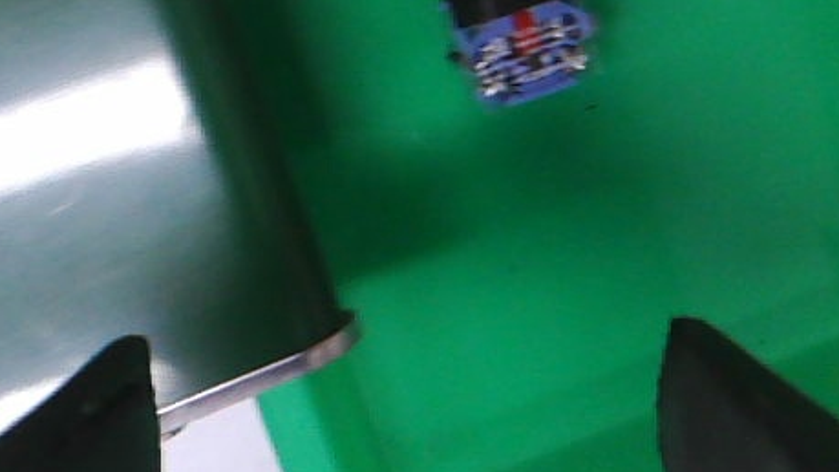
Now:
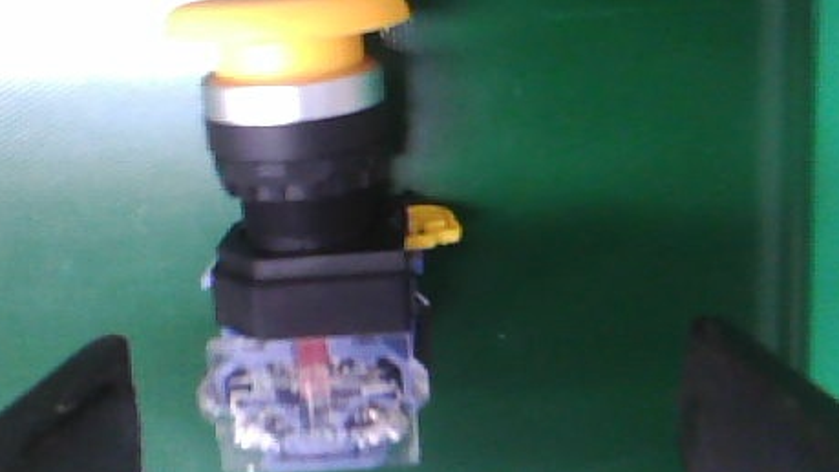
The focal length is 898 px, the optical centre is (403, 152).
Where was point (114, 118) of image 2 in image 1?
out of view
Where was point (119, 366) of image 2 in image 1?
on the gripper
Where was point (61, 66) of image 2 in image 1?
out of view
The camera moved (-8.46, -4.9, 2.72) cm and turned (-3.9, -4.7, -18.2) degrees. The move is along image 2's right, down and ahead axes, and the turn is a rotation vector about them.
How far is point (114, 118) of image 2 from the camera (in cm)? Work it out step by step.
Same point in image 1: out of view, so can't triangulate
Depth by eye: about 16.3 cm
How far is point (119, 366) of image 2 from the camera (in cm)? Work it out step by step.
Same point in image 1: it moves with the camera, so can't triangulate
Depth by eye: about 10.5 cm
